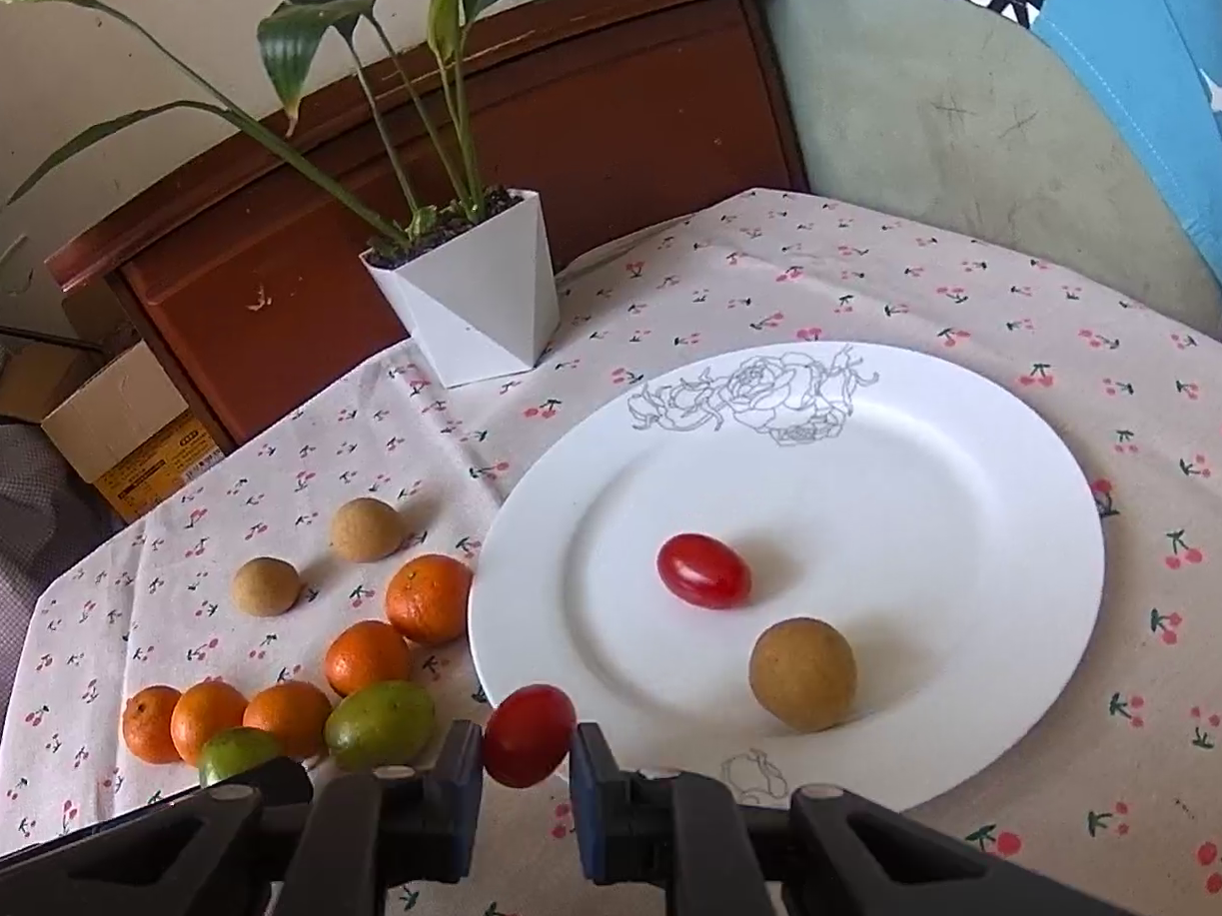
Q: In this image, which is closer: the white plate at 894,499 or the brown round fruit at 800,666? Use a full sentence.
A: Of the white plate at 894,499 and the brown round fruit at 800,666, the shallower in depth is the brown round fruit.
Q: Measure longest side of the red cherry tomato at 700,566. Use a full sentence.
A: The real-world length of the red cherry tomato at 700,566 comes to approximately 2.9 centimetres.
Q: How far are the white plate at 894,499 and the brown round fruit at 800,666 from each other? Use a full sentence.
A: A string stretched from the white plate at 894,499 to the brown round fruit at 800,666 would measure 8.7 centimetres.
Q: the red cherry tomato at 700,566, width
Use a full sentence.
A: The estimated width of the red cherry tomato at 700,566 is 2.0 centimetres.
